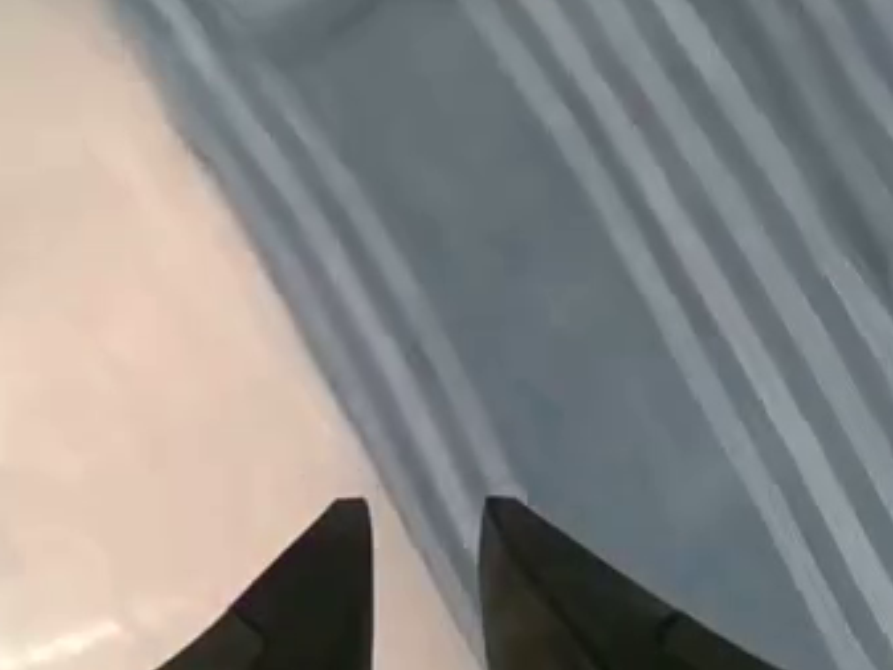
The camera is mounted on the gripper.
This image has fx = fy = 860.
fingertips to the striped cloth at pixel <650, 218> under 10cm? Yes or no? no
